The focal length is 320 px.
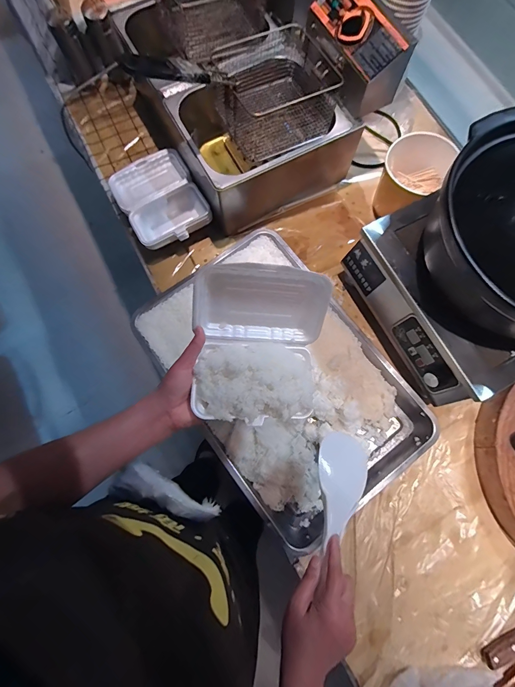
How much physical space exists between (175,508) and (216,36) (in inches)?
38.22

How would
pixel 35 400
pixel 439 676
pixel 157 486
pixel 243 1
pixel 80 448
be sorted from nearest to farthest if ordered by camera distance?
1. pixel 80 448
2. pixel 157 486
3. pixel 439 676
4. pixel 243 1
5. pixel 35 400

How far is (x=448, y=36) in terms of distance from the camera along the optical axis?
0.881m

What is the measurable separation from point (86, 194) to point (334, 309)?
1.510 meters

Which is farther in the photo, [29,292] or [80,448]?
[29,292]

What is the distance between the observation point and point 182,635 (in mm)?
271

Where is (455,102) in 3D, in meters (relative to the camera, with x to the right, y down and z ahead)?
(0.545, -0.661, 0.888)

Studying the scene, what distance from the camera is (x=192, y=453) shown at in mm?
1355

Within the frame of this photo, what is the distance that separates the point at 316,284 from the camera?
433mm

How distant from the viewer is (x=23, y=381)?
4.804 ft

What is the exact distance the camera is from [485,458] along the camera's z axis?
64.6 cm

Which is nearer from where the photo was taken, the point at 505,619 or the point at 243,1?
the point at 505,619

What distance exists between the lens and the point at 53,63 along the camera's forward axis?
2.810 ft

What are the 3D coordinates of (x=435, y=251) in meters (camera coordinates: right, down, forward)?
(0.308, -0.159, 0.558)

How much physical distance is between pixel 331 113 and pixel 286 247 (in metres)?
0.279

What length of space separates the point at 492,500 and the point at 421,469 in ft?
0.433

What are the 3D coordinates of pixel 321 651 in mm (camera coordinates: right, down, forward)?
(74, 360, 379)

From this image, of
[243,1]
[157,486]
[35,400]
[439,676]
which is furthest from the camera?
[35,400]

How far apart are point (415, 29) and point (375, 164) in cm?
25.1

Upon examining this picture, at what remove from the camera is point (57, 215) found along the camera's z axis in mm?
1641

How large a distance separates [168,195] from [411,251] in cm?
54.3

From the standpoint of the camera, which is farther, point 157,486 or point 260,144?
point 260,144

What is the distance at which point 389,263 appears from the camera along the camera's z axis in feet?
1.940
